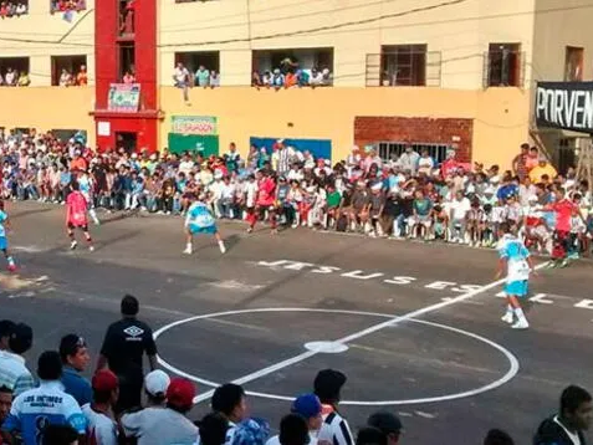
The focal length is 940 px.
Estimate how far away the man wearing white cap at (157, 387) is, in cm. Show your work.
Endpoints: (157, 368), (157, 406)
Actual span ~ 25.6 cm
Apparent span = 406 - 368 = 38 px
Depth = focal length * actual span / apparent span = 940 * 25.6 / 38 = 633.3 cm
